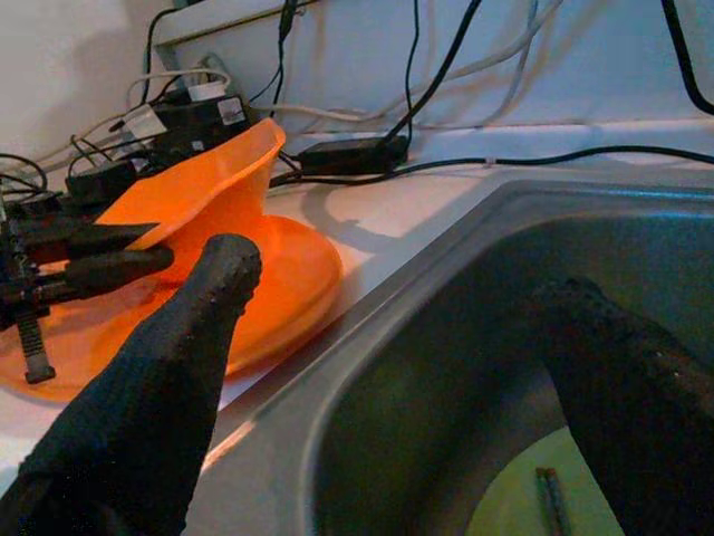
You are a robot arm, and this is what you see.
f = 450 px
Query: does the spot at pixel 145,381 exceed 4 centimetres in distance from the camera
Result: yes
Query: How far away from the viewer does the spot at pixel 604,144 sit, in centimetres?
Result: 41.3 centimetres
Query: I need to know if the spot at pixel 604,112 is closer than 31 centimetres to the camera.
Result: no
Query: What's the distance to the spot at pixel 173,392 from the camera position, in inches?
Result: 2.6 inches
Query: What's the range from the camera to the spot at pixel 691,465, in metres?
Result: 0.060 metres
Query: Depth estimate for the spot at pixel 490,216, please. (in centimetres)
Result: 37.5 centimetres
